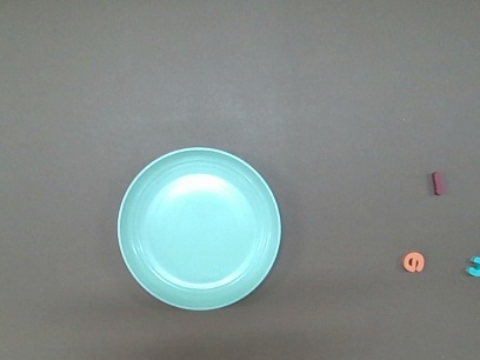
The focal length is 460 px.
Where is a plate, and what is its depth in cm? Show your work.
Position in the image: (198, 215)
Edge pixels: (141, 171), (257, 286)
Span in the image = √((257 - 141)² + (286 - 171)²) = 163 px
Real span ≈ 19.9 cm
Distance = focal length × real span / span in the image = 460 × 19.9 / 163 = 56.2 cm
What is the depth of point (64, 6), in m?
0.549
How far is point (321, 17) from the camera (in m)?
0.543
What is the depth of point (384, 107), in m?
0.555
